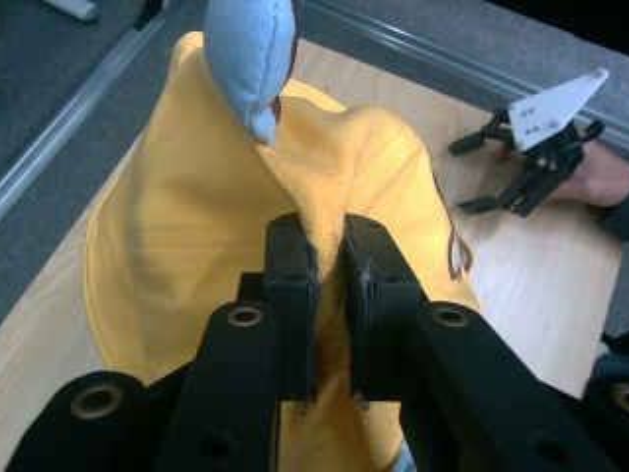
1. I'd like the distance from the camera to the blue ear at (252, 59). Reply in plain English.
9.0 cm or so.
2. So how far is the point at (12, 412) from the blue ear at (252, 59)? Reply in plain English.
50.5 cm or so.
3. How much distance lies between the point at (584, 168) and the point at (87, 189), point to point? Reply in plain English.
~115.4 cm
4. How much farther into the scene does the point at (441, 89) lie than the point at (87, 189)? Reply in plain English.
Around 22.2 cm, I think.
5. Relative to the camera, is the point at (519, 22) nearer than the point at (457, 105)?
no
